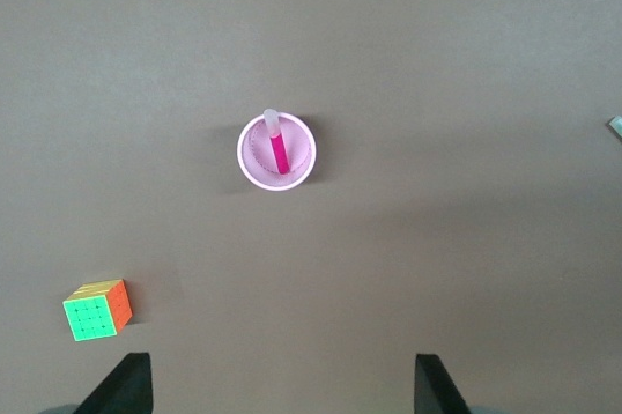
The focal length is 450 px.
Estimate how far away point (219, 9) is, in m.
0.565
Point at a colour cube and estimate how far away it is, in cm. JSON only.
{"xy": [98, 310], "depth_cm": 59.8}
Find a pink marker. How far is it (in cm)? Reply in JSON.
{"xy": [271, 115], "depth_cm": 49.4}
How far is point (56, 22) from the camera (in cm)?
56.5
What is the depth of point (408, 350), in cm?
68.1
